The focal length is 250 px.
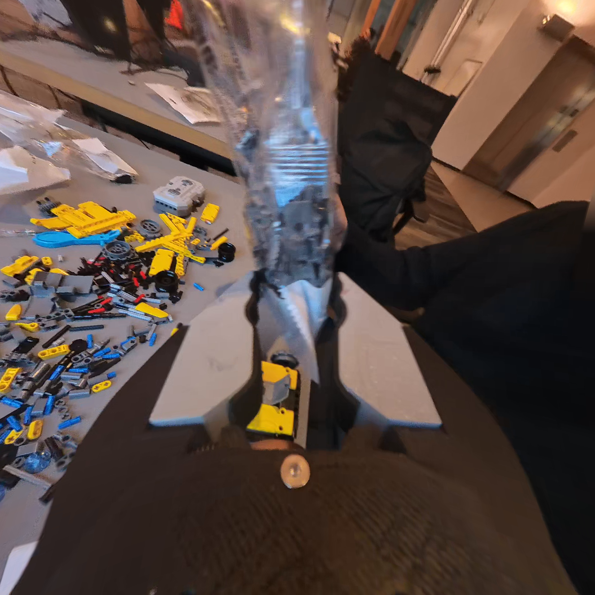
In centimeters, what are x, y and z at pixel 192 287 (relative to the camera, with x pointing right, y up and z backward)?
(-16.1, 1.6, -38.2)

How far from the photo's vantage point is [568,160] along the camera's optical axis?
13.549 ft

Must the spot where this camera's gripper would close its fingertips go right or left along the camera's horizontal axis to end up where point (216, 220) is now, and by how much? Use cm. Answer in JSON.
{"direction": "left", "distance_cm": 16.4}

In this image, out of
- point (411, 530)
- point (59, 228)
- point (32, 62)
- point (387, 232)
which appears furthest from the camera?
point (387, 232)

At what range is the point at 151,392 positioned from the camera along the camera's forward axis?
0.069 metres

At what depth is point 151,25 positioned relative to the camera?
798 millimetres

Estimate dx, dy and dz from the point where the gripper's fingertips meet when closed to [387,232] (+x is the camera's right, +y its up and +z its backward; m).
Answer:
(0.400, 0.272, -0.952)

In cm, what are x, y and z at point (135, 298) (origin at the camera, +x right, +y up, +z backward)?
(-21.7, -0.1, -33.4)

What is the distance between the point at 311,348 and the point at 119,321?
304 millimetres

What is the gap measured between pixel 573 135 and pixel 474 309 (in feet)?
20.931

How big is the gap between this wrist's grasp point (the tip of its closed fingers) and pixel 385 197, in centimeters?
97.9

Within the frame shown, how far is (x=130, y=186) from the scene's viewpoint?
1.591 feet

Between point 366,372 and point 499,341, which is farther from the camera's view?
point 499,341

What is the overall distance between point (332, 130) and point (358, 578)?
117 millimetres

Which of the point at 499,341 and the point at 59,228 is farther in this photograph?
the point at 59,228

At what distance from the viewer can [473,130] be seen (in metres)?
4.780

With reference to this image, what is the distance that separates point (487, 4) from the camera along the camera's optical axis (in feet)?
14.247

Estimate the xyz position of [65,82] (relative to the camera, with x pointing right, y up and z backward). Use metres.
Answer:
(-0.483, 0.448, -0.520)

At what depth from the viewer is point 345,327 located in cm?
9.3

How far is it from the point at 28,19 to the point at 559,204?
1.179 metres

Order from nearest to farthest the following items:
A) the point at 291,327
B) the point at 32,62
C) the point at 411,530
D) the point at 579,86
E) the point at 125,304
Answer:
1. the point at 411,530
2. the point at 291,327
3. the point at 125,304
4. the point at 32,62
5. the point at 579,86

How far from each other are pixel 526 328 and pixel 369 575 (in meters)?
0.320

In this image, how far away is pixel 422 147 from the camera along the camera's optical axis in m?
0.955

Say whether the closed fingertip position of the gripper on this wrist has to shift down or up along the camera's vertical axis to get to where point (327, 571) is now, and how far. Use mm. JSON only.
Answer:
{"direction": "down", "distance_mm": 57}

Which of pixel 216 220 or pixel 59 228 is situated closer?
pixel 59 228

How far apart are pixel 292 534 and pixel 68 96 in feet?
2.742

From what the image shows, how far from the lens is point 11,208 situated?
36.5 cm
